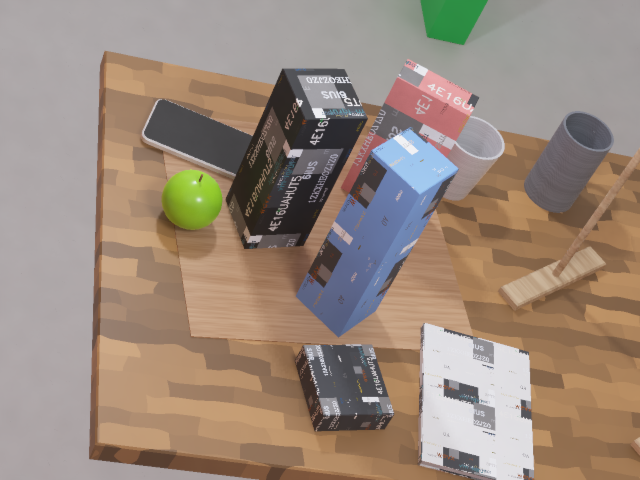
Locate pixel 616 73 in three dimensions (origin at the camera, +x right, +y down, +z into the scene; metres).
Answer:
(0.707, -0.397, 3.631)

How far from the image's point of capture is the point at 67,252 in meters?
2.705

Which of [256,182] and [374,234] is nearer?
[374,234]

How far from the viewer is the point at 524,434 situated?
1.585 metres

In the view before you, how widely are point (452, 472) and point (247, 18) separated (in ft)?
6.330

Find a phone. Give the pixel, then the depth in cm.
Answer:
(195, 138), 170.9 cm

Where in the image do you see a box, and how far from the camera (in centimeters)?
(295,157), 153.7 centimeters

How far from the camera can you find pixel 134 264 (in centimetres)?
157.2

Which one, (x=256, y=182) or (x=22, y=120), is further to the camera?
(x=22, y=120)

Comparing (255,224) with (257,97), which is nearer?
(255,224)

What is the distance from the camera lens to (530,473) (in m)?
1.554

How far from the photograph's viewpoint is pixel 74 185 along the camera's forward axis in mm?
2814

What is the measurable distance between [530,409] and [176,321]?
0.387 m

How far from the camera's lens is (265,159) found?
5.176 ft

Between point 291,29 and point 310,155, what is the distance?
5.980ft

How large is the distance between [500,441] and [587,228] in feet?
0.915

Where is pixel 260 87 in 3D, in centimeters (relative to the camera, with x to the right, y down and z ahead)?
(-7.1, -18.2, 181.8)

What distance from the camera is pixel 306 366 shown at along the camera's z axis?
5.022ft

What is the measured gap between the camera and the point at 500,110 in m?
3.388
